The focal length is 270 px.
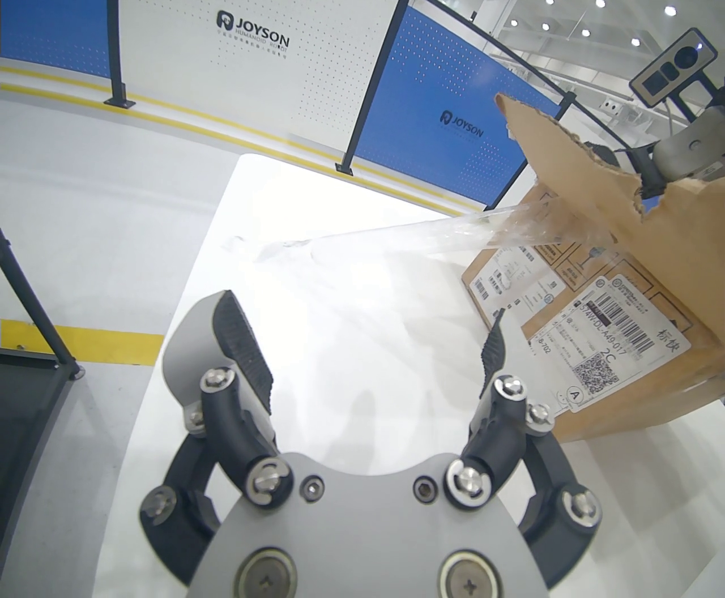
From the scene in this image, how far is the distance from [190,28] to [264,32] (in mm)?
425

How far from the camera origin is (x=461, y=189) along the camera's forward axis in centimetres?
246.6

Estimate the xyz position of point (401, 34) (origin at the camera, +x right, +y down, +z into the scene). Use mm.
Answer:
(199, -1651, 1595)

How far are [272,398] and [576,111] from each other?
2.960 m

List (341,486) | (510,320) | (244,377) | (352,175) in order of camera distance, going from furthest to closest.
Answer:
(352,175) → (510,320) → (244,377) → (341,486)

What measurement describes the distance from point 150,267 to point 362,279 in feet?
3.188

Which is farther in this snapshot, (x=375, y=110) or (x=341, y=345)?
(x=375, y=110)

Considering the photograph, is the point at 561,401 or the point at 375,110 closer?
the point at 561,401

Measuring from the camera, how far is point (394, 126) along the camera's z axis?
2.011 m

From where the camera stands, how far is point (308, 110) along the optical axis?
1.889 metres

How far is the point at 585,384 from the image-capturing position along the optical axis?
21.7 cm

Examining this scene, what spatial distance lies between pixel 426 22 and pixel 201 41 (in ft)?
4.483

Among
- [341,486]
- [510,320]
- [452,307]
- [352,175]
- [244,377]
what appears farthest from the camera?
[352,175]

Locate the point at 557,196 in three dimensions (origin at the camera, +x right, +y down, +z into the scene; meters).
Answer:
(0.189, -0.103, 0.264)

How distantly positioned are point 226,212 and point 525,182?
288.8cm

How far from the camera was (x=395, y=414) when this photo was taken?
215 mm

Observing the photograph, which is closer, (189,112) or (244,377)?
(244,377)

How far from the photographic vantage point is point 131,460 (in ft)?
0.436

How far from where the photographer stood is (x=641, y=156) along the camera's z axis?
0.203m

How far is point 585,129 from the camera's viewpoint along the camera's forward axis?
211.0 cm

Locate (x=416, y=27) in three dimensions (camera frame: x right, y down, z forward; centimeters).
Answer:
(29.2, -168.5, 157.3)

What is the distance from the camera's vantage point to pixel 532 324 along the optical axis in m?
0.276

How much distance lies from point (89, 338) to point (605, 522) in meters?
1.087
